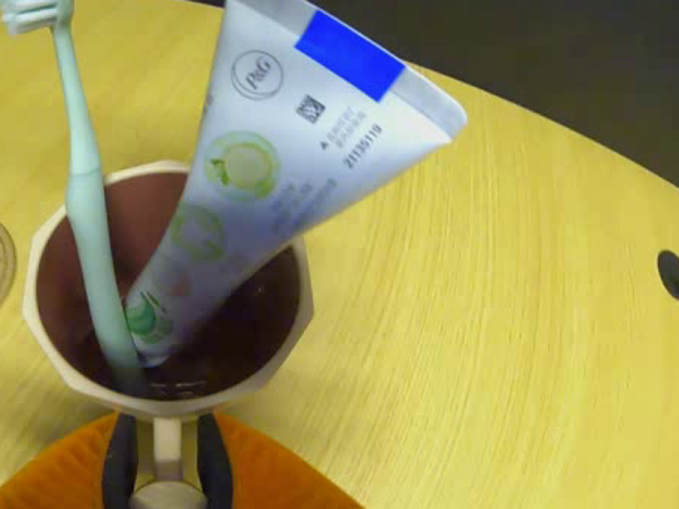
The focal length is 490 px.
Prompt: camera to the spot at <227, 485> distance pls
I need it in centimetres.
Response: 10.0 cm

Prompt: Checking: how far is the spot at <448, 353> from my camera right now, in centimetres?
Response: 25.0 cm

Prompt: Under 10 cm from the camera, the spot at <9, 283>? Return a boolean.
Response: false

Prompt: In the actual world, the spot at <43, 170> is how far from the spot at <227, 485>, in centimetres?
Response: 23.7 cm

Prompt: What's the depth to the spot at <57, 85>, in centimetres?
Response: 27.9 cm

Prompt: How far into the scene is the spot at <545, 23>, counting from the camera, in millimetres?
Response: 319 mm

